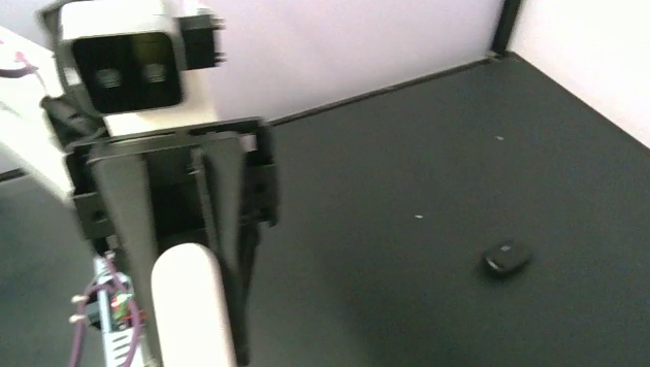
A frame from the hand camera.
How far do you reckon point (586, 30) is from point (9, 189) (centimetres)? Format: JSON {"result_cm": 99.2}
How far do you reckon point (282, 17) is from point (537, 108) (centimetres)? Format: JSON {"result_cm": 47.1}
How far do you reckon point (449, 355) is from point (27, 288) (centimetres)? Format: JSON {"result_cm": 53.4}
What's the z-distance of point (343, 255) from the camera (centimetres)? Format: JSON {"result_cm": 59.7}
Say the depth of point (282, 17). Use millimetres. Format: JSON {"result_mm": 731}
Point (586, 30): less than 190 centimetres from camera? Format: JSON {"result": true}
